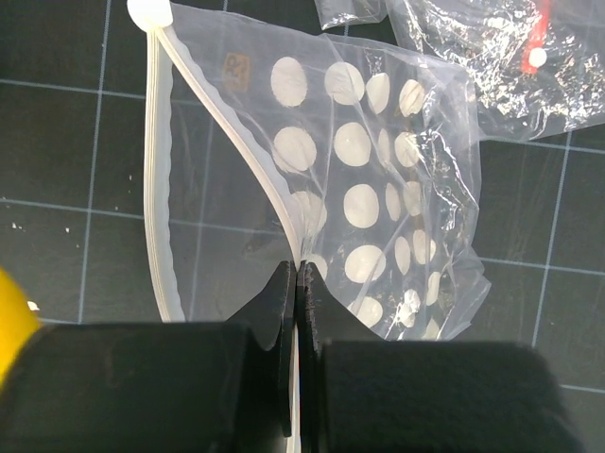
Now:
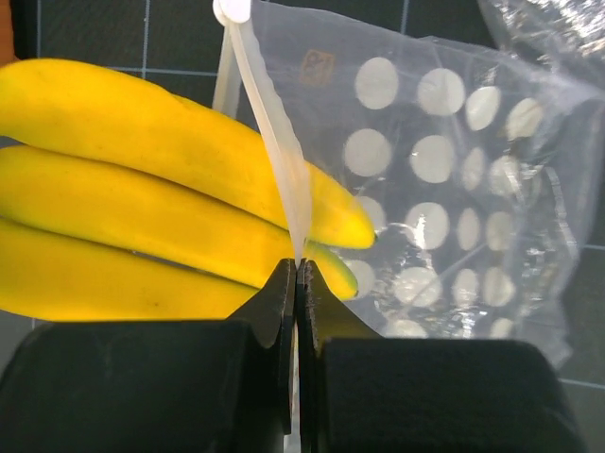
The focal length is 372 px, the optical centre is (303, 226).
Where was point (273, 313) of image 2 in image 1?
on the gripper
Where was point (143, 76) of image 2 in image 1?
[99, 98]
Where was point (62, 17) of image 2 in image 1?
[15, 34]
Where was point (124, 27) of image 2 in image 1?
[81, 50]
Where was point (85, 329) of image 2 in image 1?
on the gripper
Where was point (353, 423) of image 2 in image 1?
on the gripper
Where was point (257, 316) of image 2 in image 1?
on the gripper
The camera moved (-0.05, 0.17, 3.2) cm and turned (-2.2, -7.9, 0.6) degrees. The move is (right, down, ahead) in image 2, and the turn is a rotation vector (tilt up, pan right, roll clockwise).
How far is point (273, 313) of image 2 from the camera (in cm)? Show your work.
In image 1: it moves with the camera, so can't triangulate
Estimated depth ≈ 8.8 cm
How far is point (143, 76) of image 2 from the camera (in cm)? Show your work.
In image 1: (99, 98)
Lens distortion: small
Corrected for the turn = (99, 98) rotated by (2.2, 7.9, -0.6) degrees = (158, 92)
Parallax in y = 92 − 76 = 16 px
Pixels from centre = 92 − 226 = -134 px
Depth = (focal length × move down − pixels from centre × move ahead) / parallax = (372 × 0.17 − (-134) × 3.2) / 16 = (63.24 − (-428.8)) / 16 = 492.04 / 16 = 30.8 cm
